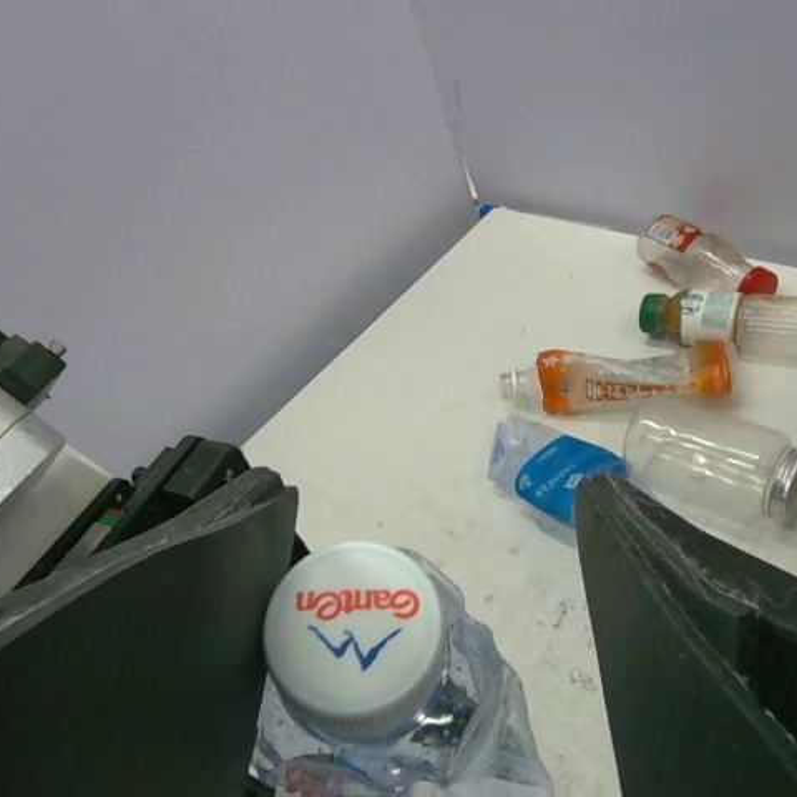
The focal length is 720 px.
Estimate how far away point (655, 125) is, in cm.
73.3
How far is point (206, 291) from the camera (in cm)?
76.2
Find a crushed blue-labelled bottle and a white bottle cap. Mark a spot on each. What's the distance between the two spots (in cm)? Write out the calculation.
Crushed blue-labelled bottle: at (543, 460), depth ~ 60.6 cm
White bottle cap: at (352, 626), depth ~ 12.1 cm
Difference across the image ~ 9.7 cm
Depth difference = 60.6 - 12.1 = 48.5 cm
Straight-line distance = sqrt(difference across the image**2 + depth difference**2) = sqrt(9.7**2 + 48.5**2) = 49.5 cm
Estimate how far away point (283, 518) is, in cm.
14.5
